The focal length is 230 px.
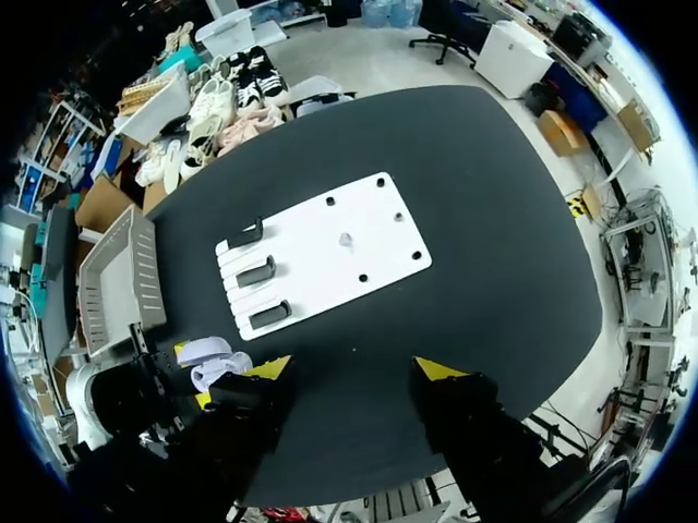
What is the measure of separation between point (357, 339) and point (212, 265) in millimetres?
262

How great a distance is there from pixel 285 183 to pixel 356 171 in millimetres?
116

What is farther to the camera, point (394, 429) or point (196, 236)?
point (196, 236)

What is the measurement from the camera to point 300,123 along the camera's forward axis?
1.173 ft

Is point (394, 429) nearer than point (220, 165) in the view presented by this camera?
Yes

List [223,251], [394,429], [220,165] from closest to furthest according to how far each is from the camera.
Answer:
[394,429] < [223,251] < [220,165]

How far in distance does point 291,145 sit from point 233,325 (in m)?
0.318

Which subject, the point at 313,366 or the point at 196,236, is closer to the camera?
the point at 313,366

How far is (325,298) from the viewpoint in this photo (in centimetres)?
31.1

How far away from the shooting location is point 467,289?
313 mm

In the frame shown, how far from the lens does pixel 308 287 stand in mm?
313

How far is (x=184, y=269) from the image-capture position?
332mm

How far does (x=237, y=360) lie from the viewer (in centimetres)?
14.5

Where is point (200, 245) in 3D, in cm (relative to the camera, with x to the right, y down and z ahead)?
(-26.8, -4.9, 33.5)

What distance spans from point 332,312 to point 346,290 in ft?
0.121

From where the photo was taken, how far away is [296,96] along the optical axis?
1208mm

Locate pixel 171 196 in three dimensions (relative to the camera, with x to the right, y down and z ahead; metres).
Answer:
(-0.384, -0.163, 0.353)

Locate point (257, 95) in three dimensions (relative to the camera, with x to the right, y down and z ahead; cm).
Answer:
(-35.0, -65.2, 59.7)

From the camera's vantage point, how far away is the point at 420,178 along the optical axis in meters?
0.335

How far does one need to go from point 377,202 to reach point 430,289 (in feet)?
0.483

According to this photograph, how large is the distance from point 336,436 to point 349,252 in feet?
0.936

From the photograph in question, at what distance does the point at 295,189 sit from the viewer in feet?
1.113

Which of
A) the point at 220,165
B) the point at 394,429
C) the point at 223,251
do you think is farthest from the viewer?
the point at 220,165
